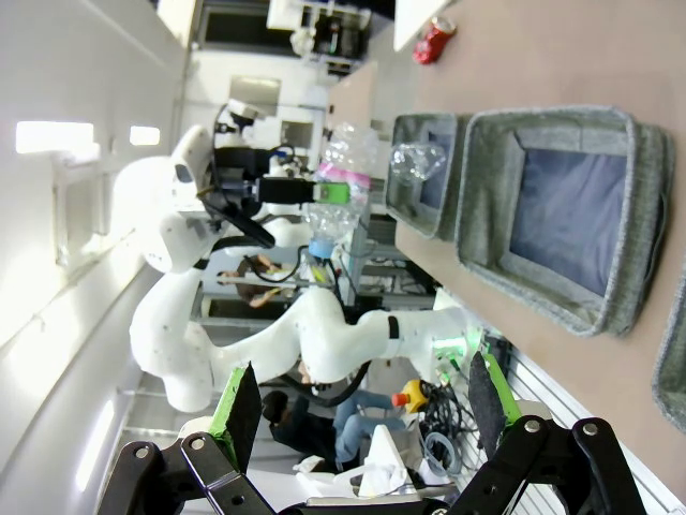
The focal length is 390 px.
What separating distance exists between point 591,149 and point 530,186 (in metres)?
0.12

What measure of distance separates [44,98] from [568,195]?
2695 mm

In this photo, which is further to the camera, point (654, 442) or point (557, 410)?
point (557, 410)

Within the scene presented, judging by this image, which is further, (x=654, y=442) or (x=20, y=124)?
(x=20, y=124)

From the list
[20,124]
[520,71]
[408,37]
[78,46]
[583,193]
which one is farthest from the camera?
[78,46]

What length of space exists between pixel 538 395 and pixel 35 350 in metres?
2.52

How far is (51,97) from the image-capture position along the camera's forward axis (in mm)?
1856

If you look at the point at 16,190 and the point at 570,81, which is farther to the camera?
the point at 16,190

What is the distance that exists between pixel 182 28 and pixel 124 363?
4.85m

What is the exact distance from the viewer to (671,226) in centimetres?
28.1

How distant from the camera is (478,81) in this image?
636 millimetres

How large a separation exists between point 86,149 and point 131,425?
8.105 ft

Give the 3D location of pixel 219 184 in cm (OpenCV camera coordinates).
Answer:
(-14.9, -10.2, 46.2)

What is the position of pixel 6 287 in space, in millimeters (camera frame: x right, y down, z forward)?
(-1800, 109, 1564)

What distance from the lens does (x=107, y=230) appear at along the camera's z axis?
9.782ft

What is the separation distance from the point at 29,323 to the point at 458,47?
2449 mm

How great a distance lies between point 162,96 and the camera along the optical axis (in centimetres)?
426.6

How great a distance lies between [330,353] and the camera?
79.4cm

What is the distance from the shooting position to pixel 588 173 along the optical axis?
1.286 feet

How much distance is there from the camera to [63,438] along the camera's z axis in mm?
2033

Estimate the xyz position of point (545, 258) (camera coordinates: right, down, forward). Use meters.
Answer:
(0.270, -0.012, 0.471)

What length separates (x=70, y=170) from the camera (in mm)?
2244

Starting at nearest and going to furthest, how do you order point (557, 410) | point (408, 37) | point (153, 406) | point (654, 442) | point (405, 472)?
point (654, 442)
point (557, 410)
point (405, 472)
point (408, 37)
point (153, 406)
